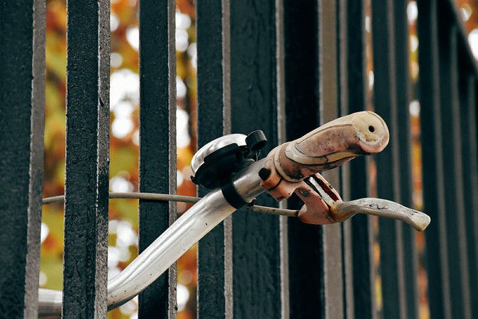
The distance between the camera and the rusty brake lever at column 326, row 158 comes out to 683 millimeters.
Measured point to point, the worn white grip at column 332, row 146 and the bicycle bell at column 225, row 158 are 113 millimeters apart.
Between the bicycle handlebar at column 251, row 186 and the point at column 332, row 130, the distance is 110 millimeters.
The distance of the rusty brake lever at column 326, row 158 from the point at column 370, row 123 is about 44 millimeters.
